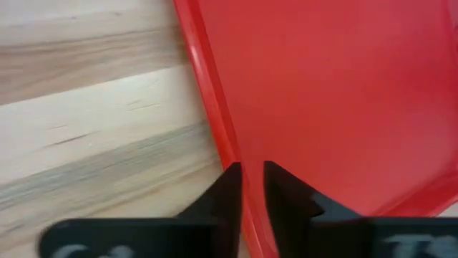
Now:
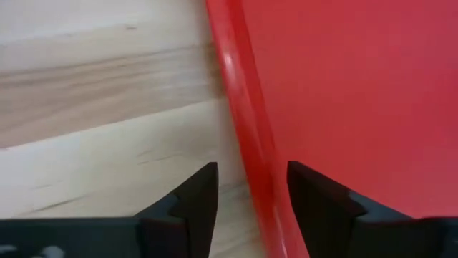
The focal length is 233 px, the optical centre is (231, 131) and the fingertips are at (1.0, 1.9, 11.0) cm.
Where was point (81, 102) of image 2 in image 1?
[83, 66]
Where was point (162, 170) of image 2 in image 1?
[147, 114]
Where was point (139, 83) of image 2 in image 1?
[125, 53]
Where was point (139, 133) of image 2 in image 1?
[128, 88]
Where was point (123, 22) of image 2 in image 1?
[112, 10]
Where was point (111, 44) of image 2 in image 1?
[104, 25]
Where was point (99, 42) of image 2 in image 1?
[95, 24]
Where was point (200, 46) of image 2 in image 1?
[167, 27]
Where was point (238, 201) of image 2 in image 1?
[201, 136]
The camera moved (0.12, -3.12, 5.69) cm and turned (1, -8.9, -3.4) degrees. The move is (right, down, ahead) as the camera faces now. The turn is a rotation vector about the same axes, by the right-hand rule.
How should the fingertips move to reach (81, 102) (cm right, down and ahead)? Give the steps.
In image 1: (83, 66)
Lens distortion: small
Corrected for the turn = (83, 66) rotated by (-1, 8.9, 3.4) degrees = (134, 68)
Shift in x = 134 - 81 = 53 px
Pixels from centre = 134 - 231 = -97 px
Depth = (focal length * move right - pixels from centre * move ahead) / shift = (233 * 0.12 - (-97) * 5.69) / 53 = (27.96 - (-551.93)) / 53 = 579.89 / 53 = 10.9 cm
Right of the camera = (x - centre x) * depth / focal length = (81 - 231) * 10.9 / 233 = -7.0 cm
Down from the camera = (y - centre y) * depth / focal length = (102 - 131) * 10.9 / 233 = -1.4 cm
Offset = (right, down, depth) - fingertips = (-7.0, -1.4, 10.9) - (1.0, 1.9, 11.0) = (-8.0, -3.3, -0.1) cm
Would the fingertips close on that exact spot? no
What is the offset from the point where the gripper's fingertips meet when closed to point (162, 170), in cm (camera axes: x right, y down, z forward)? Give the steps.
In image 1: (147, 114)
Lens distortion: small
Corrected for the turn = (147, 114) rotated by (-1, 8.9, 3.4) degrees = (187, 115)
Shift in y = 115 - 170 = -55 px
Pixels from centre = 115 - 131 = -16 px
Depth = (focal length * move down - pixels from centre * move ahead) / shift = (233 * (-3.12) - (-16) * 5.69) / (-55) = (-726.96 - (-91.04)) / (-55) = -635.92 / (-55) = 11.6 cm
Right of the camera = (x - centre x) * depth / focal length = (162 - 231) * 11.6 / 233 = -3.4 cm
Down from the camera = (y - centre y) * depth / focal length = (170 - 131) * 11.6 / 233 = 1.9 cm
Offset = (right, down, depth) - fingertips = (-3.4, 1.9, 11.6) - (1.0, 1.9, 11.0) = (-4.4, 0.0, 0.6) cm
Would the fingertips close on that exact spot? maybe
